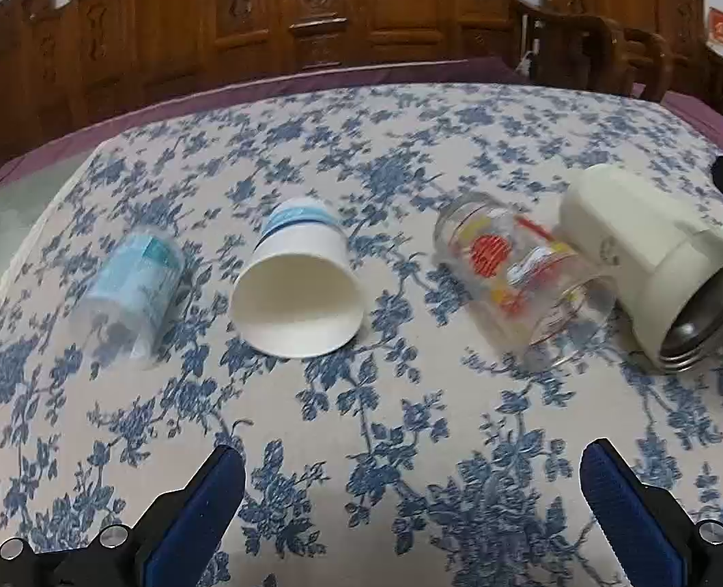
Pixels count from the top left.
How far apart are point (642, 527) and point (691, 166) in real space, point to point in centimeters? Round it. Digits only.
55
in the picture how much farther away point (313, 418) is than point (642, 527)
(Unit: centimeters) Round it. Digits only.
14
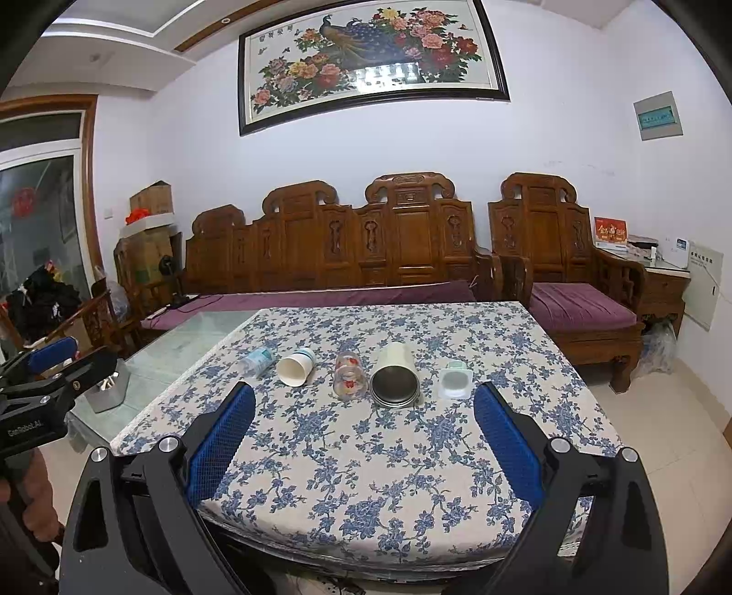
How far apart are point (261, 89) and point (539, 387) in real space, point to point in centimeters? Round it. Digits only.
225
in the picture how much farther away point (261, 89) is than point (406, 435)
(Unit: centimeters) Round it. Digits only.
102
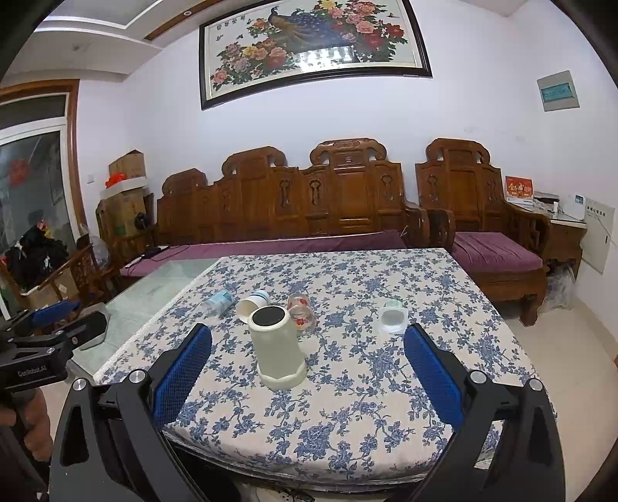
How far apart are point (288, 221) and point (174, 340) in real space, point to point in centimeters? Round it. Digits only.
125
